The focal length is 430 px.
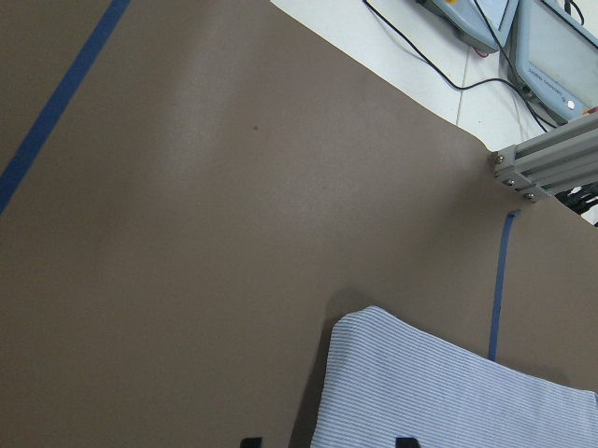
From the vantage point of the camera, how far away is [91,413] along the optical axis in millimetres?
238

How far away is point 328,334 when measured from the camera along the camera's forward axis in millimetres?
320

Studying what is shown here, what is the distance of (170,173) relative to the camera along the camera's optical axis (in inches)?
11.44

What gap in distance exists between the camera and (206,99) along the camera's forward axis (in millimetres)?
316

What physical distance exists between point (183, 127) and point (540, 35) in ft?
2.260

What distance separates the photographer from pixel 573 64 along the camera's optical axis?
754 millimetres

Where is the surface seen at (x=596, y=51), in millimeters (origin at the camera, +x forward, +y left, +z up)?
(808, -557, 328)

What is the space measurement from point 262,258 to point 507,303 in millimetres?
260

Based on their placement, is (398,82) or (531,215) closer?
(531,215)

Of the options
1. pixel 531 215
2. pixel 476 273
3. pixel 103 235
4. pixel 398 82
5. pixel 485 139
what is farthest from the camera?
pixel 485 139

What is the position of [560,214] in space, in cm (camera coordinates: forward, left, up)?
(49.9, -30.0, 1.4)

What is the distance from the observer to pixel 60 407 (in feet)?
0.760

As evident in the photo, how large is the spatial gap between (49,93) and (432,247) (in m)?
0.316

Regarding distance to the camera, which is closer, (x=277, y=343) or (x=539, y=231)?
(x=277, y=343)

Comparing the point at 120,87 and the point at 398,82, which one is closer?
the point at 120,87

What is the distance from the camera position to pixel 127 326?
0.257m

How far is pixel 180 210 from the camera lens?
0.289 meters

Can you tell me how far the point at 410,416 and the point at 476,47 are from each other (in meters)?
0.566

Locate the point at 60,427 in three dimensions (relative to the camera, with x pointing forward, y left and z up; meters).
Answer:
(0.230, 0.127, -0.107)

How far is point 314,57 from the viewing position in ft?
1.232

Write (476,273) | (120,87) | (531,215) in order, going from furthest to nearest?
(531,215) → (476,273) → (120,87)

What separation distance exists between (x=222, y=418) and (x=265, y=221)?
0.134m

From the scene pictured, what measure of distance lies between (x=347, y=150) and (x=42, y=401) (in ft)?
0.902
